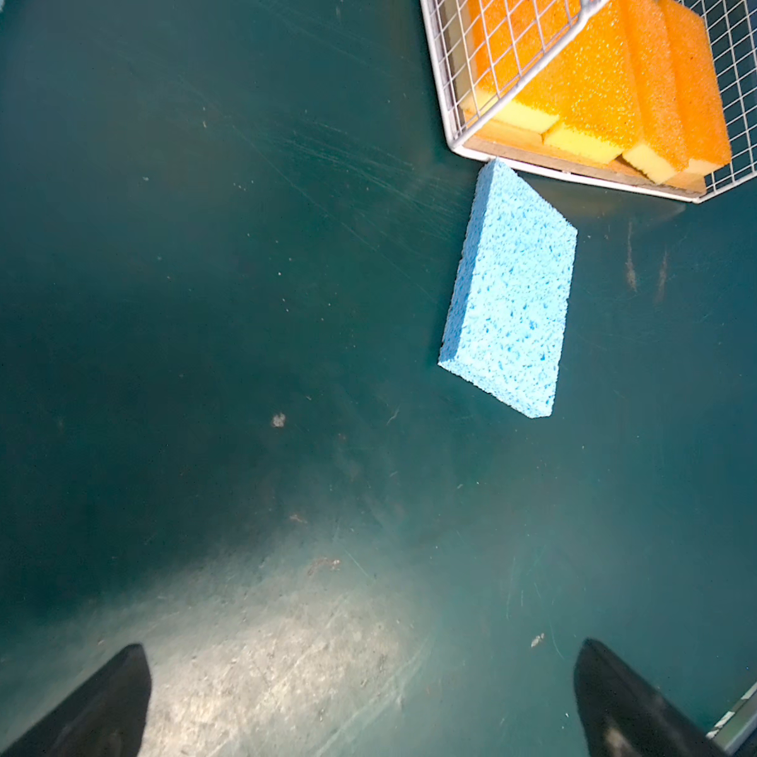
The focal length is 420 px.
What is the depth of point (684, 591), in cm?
32.1
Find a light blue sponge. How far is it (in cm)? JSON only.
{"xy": [502, 345], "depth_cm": 22.7}
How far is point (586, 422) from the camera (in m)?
0.28
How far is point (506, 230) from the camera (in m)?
0.23
